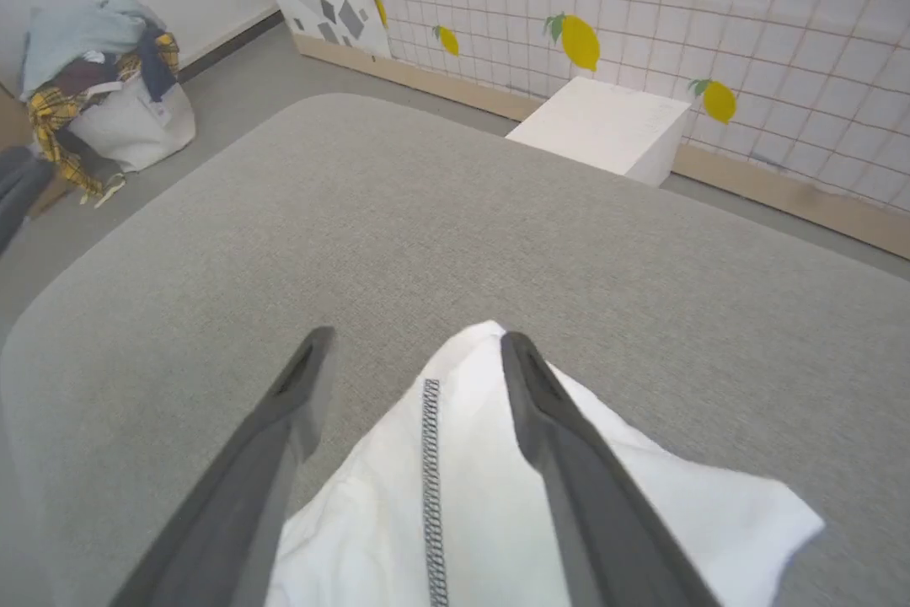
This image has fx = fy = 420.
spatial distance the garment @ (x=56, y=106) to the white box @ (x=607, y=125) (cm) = 133.9
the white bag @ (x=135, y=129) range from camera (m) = 1.261
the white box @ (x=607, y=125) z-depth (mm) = 692
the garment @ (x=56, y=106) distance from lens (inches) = 41.9
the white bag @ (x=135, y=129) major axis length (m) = 0.331
